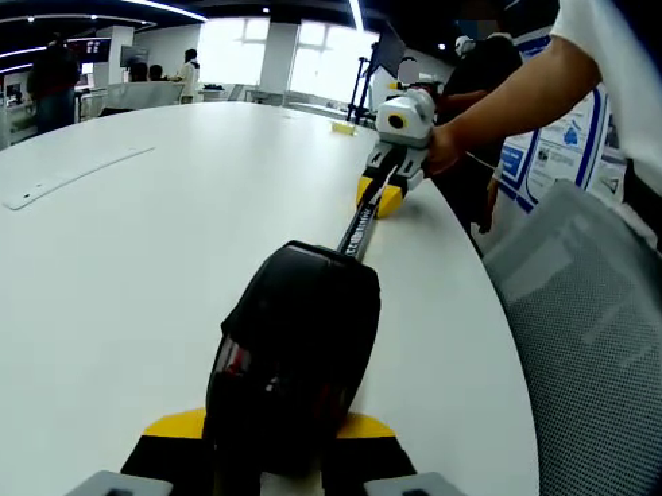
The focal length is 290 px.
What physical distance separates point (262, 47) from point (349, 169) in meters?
5.89

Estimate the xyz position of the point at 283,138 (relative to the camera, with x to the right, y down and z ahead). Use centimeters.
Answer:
(-11.5, -29.5, 71.0)

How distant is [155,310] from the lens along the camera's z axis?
5.79 inches

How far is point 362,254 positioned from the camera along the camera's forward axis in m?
0.28

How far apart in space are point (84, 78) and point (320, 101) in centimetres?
408.3

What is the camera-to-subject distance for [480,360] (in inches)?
7.69

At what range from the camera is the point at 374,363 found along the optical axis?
0.17m

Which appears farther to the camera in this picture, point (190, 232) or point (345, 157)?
point (345, 157)

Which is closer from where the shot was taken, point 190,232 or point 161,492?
point 161,492

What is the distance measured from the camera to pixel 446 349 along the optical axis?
195mm

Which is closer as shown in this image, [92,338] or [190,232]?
[92,338]

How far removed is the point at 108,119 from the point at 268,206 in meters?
0.89

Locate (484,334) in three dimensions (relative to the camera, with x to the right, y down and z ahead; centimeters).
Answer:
(14.5, 7.3, 22.6)

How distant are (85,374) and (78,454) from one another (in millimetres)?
46

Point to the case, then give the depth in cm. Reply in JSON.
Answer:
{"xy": [295, 345], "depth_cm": 6.9}

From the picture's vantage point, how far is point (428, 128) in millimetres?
371

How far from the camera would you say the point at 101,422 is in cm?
7.9

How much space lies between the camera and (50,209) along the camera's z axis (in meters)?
0.20
